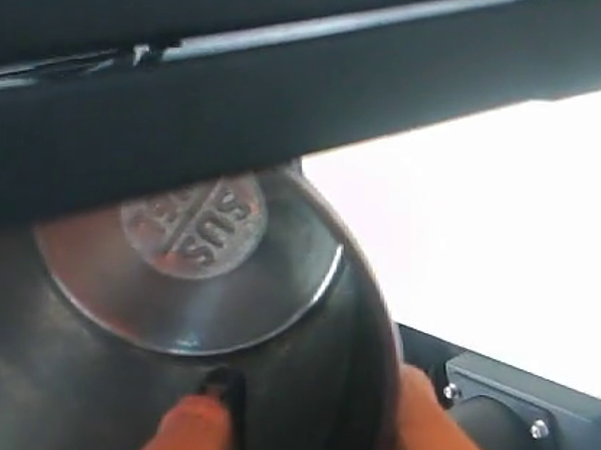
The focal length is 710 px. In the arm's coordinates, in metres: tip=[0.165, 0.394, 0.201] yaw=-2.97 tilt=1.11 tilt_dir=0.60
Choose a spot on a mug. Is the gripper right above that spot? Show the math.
Mug: pixel (194, 283)
Going straight down, the gripper lands: right of the image
Gap right in the image ≈ -0.047 m
Gap up in the image ≈ -0.009 m
Image right, in the arm's axes = (cos(yaw), sin(yaw)) = (cos(-2.97), sin(-2.97)) = (-0.985, -0.171)
Image up, in the arm's axes = (-sin(yaw), cos(yaw)) = (0.171, -0.985)
Move = gap right × image right + gap up × image up = -0.047 × (-0.985, -0.171) + (-0.009) × (0.171, -0.985) = (0.045, 0.017) m
Target = tip + move = (0.165, 0.394) + (0.045, 0.017) = (0.210, 0.411) m
Length of the move = √(0.045² + 0.017²) = 0.048 m
Lined up (within 0.02 m)? 0.048 ≥ 0.02, so no
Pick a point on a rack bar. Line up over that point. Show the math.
Rack bar: pixel (289, 58)
Going straight down, the gripper lands: right of the image
Gap right in the image ≈ 0.003 m
Gap up in the image ≈ 0.071 m
Image right, in the arm's axes = (cos(yaw), sin(yaw)) = (cos(-2.97), sin(-2.97)) = (-0.985, -0.171)
Image up, in the arm's axes = (-sin(yaw), cos(yaw)) = (0.171, -0.985)
Move = gap right × image right + gap up × image up = 0.003 × (-0.985, -0.171) + 0.071 × (0.171, -0.985) = (0.009, -0.070) m
Target = tip + move = (0.165, 0.394) + (0.009, -0.070) = (0.174, 0.324) m
Length of the move = √(0.009² + (-0.070)²) = 0.071 m
Lined up before the move (within 0.02 m)? 0.071 ≥ 0.02, so no
